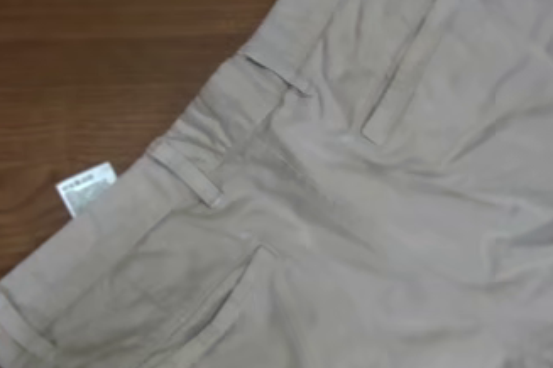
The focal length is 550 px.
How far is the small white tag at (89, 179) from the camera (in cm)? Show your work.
Physical size ≈ 3.7 cm
Endpoints: (64, 202), (107, 164)
Apparent size = √((107 − 64)² + (202 − 164)²) = 57 px
Distance = focal length × physical size / apparent size = 550 × 3.7 / 57 = 35.7 cm
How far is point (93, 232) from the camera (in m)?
0.35
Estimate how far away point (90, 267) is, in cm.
34.3
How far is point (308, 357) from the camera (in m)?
0.37
